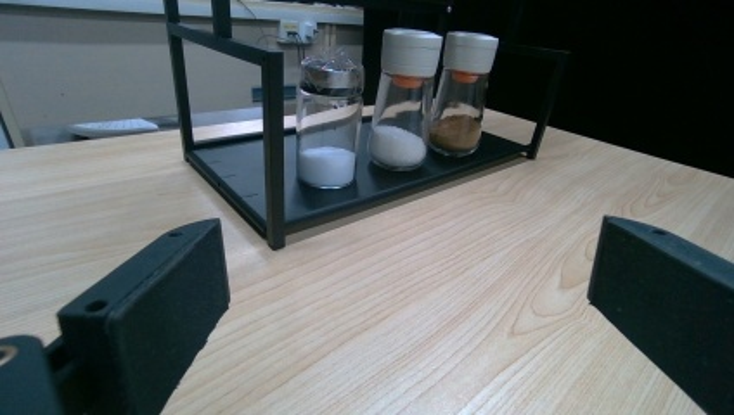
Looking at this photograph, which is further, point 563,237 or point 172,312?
point 563,237

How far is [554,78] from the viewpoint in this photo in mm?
484

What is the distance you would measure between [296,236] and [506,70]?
0.962 m

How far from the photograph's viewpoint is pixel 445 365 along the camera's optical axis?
19.6 cm

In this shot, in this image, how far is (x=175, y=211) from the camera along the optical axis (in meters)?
0.309

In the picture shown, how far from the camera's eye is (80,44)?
128.4 centimetres

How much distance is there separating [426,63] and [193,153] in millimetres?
255

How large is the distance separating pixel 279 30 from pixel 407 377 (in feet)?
5.828

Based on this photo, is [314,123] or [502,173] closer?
[314,123]

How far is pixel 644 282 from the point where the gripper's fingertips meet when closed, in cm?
6.1

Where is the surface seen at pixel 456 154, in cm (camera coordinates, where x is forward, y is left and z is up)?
(46.7, -11.0, 6.6)

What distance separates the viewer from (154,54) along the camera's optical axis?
142.5 cm

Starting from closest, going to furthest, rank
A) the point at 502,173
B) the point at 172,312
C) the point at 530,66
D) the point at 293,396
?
the point at 172,312
the point at 293,396
the point at 502,173
the point at 530,66

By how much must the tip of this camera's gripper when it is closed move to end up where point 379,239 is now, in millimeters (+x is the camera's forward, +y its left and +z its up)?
(188, -1, -17)

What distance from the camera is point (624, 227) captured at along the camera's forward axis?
0.090 metres

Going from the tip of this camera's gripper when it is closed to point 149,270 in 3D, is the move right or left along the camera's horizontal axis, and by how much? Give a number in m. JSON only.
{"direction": "left", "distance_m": 0.048}

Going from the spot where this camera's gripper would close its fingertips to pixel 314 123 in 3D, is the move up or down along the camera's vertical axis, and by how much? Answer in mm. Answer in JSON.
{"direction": "up", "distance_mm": 80}

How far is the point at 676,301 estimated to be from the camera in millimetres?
78

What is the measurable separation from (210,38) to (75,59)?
142.2 centimetres

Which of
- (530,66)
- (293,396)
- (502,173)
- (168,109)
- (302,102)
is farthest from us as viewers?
(168,109)

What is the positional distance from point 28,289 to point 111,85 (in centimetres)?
148.0

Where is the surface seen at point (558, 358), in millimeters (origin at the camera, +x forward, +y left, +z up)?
(207, -106, -84)

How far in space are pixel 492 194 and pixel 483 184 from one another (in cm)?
2.8

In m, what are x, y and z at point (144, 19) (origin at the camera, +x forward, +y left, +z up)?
(1.371, 0.818, 0.693)

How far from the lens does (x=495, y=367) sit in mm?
198

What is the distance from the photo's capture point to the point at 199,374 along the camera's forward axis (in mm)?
178

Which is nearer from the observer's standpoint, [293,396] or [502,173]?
[293,396]
